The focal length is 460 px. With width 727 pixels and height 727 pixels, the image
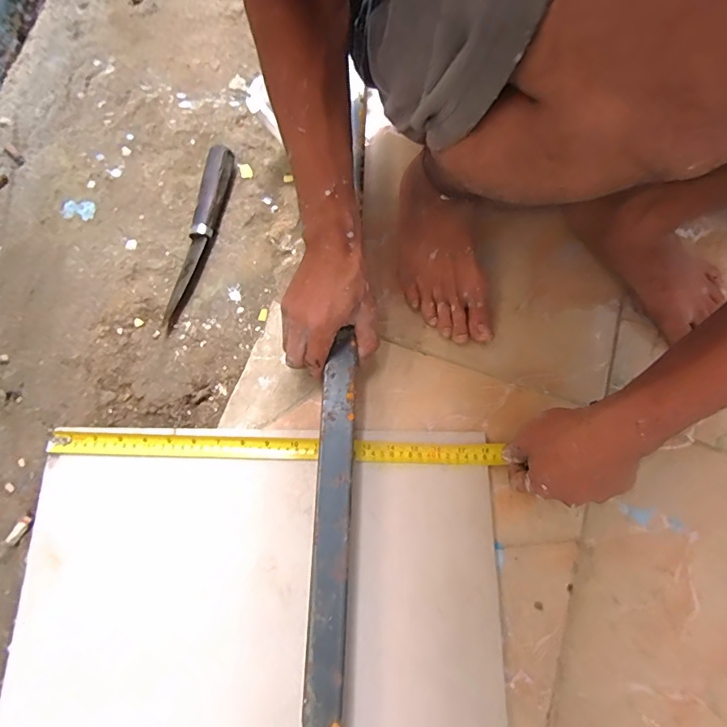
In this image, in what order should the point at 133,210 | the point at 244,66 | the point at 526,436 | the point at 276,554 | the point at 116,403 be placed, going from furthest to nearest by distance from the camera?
1. the point at 244,66
2. the point at 133,210
3. the point at 116,403
4. the point at 276,554
5. the point at 526,436

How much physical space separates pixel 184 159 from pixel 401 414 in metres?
0.45

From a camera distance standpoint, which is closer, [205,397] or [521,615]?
[521,615]

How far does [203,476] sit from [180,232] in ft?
0.99

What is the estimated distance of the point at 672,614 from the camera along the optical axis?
0.47 metres

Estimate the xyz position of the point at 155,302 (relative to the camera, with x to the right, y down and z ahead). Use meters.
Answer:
(-0.247, -0.072, 0.550)

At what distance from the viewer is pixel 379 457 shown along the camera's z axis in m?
0.49

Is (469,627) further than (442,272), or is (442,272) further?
(442,272)

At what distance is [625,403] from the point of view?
1.153 feet

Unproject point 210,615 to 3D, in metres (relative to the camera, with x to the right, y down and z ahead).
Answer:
(-0.148, 0.245, 0.450)

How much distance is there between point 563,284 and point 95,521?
23.38 inches

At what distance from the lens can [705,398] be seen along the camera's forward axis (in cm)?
31.9

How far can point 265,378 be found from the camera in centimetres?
51.9

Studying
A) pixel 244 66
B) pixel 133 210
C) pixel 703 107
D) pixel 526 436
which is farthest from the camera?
pixel 244 66

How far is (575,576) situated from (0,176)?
2.800ft

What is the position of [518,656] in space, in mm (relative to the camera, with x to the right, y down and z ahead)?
(150, 283, 449)

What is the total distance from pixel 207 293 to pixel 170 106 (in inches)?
12.07

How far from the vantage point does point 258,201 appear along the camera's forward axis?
596mm

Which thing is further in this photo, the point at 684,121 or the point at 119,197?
the point at 119,197

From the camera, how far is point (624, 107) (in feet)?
0.57

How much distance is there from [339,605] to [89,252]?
1.649 feet

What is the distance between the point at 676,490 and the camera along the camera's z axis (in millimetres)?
514

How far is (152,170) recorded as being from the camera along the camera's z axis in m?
0.62
